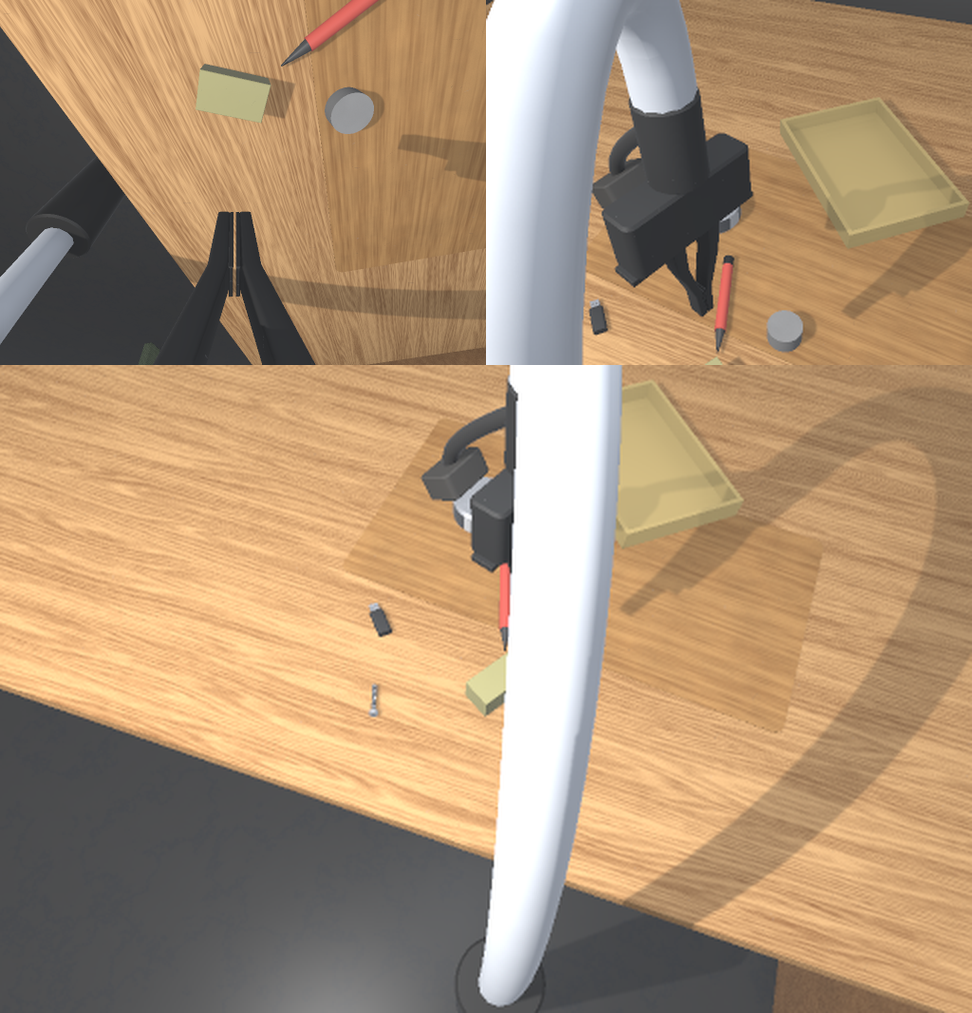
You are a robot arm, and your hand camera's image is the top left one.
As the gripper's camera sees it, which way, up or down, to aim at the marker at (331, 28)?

Go up to aim at the marker at (331, 28).

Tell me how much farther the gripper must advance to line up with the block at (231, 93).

About 0.166 m, forward only.

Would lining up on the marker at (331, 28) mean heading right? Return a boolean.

true

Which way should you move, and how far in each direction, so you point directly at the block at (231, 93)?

Roughly 0.002 m to the left and 0.029 m up.

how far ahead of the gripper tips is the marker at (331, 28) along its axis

Looks like 0.180 m.

